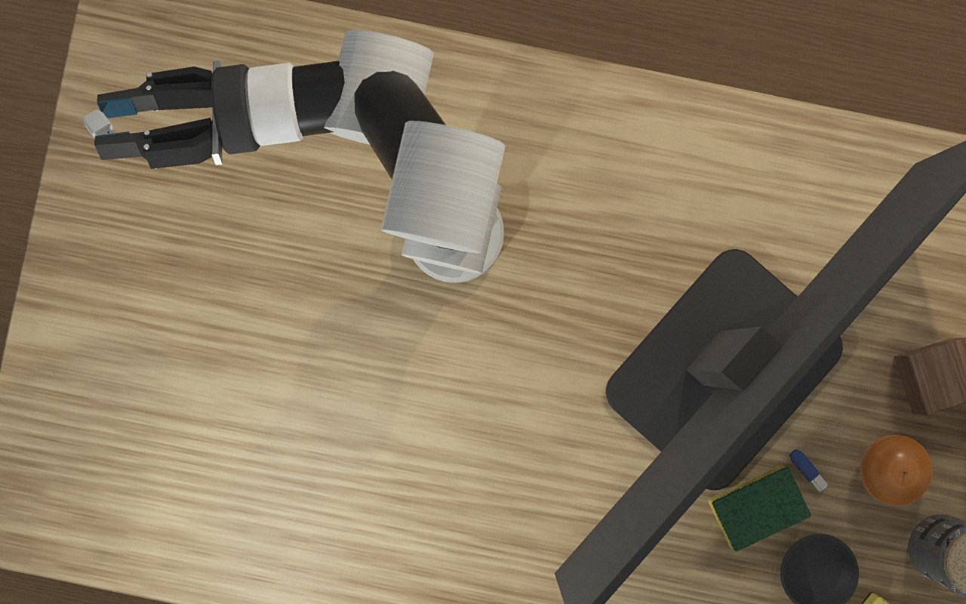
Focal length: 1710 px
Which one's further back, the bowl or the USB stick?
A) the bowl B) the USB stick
A) the bowl
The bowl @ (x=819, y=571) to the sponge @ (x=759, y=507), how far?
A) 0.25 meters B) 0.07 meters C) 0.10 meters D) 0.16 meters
C) 0.10 meters
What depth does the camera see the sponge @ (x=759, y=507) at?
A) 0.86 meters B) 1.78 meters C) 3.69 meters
B) 1.78 meters
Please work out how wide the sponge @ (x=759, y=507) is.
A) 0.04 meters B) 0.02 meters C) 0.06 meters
C) 0.06 meters
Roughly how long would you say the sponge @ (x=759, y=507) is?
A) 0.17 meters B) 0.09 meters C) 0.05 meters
B) 0.09 meters
